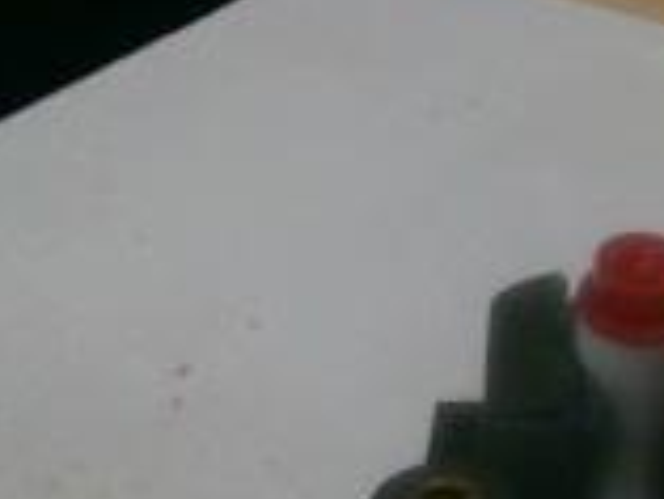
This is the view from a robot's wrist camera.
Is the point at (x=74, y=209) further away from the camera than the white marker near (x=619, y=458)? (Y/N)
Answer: Y
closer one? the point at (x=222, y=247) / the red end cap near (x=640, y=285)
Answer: red end cap near (x=640, y=285)
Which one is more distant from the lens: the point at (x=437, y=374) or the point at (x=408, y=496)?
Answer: point at (x=437, y=374)
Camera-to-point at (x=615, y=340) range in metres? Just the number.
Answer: 0.082
